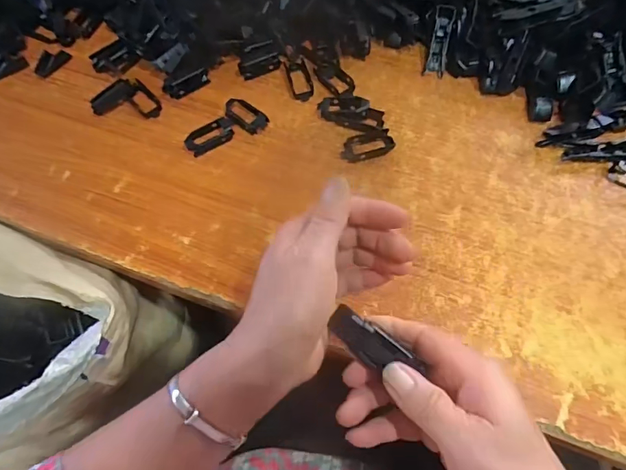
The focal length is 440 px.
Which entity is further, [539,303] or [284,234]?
[539,303]

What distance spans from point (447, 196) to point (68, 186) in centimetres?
35.8

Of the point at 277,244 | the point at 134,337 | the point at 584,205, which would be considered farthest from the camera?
the point at 134,337

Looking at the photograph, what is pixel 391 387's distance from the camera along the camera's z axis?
0.253 m

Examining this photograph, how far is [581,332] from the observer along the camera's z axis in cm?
34.1

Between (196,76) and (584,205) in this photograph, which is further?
(196,76)

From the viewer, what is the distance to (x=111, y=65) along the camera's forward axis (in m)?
0.481

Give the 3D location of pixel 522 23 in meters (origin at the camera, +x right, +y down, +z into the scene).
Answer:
(0.202, -0.204, 0.421)

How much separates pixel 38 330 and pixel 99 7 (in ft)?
1.194

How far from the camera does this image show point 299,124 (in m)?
0.444

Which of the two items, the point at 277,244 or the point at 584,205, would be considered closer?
the point at 277,244

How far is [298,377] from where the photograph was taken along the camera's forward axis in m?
0.262

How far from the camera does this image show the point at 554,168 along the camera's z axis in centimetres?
40.4

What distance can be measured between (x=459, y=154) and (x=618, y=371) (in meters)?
0.219

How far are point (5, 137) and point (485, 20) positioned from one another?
511 mm

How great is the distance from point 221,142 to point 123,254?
141 mm

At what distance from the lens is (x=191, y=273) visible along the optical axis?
0.375 m

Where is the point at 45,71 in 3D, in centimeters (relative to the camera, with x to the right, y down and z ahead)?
(-29.5, -18.0, 48.1)

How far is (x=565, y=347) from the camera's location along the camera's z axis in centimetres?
33.6

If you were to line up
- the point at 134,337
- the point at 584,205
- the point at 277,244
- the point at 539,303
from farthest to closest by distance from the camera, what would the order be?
1. the point at 134,337
2. the point at 584,205
3. the point at 539,303
4. the point at 277,244

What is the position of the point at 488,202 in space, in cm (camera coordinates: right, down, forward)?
(15.8, -2.9, 39.3)

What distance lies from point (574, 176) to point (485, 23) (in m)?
0.181

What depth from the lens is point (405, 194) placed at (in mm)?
400
